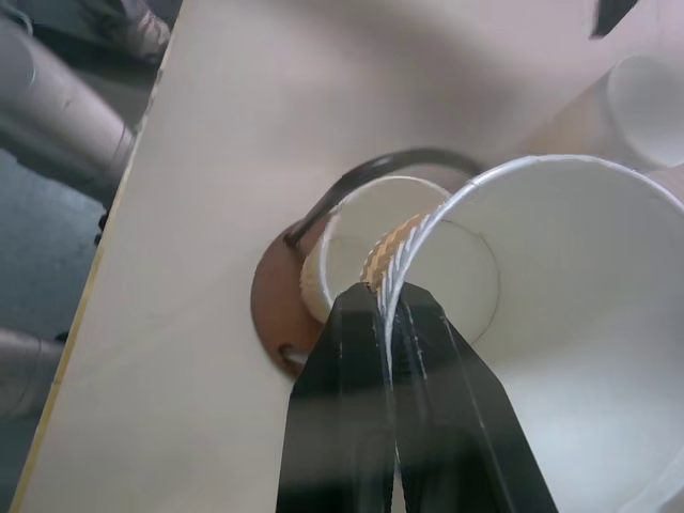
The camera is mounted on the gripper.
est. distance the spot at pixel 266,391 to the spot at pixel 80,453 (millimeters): 96
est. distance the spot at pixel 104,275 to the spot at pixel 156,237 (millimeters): 33
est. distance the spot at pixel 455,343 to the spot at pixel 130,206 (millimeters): 218
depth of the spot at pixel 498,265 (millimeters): 143
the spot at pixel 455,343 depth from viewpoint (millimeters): 69
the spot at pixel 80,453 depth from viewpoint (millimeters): 209
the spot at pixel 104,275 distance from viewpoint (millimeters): 226
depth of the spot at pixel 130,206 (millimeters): 235
